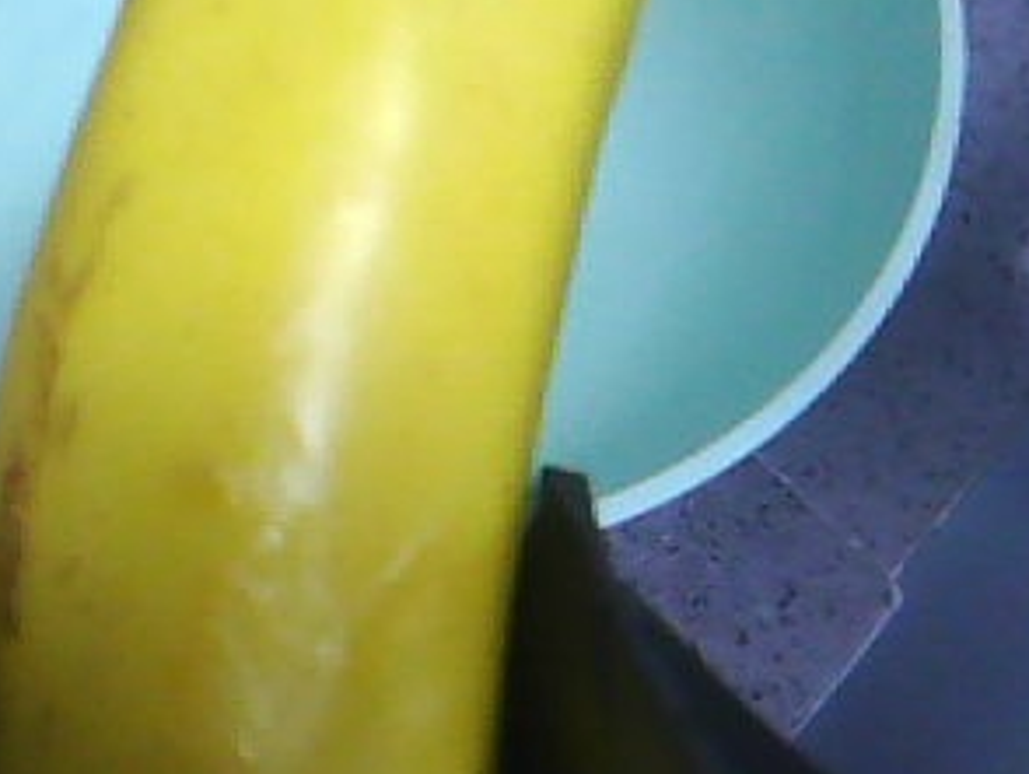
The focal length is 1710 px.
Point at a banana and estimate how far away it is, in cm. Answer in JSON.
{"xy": [253, 488], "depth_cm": 10.5}
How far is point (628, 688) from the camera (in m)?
0.101
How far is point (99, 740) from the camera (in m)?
0.105
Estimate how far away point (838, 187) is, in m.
0.247
